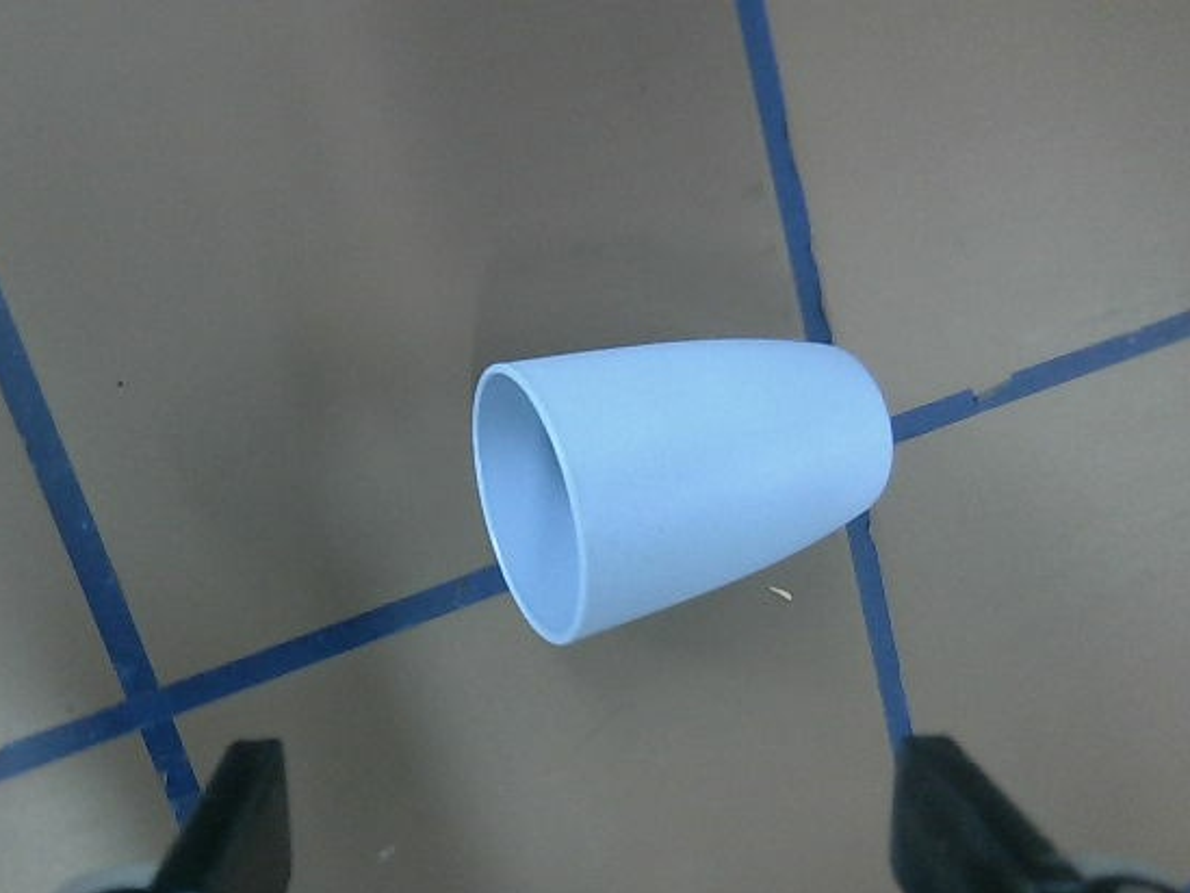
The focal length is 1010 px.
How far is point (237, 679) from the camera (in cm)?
30.8
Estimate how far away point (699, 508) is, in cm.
25.5
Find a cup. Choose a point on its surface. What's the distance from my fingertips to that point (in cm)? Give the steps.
Where the fingertips would meet: pixel (588, 762), depth ~ 15.9 cm
Cup: pixel (655, 471), depth ~ 25.0 cm
Ahead = object depth - fingertip depth = 25.0 - 15.9 = 9.1 cm
Right of the fingertips ~ 2.3 cm
Down from the fingertips ~ -5.0 cm
Distance = sqrt(ahead**2 + right**2 + down**2) = sqrt(9.1**2 + 2.3**2 + (-5.0)**2) = 10.6 cm
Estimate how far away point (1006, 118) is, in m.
0.342
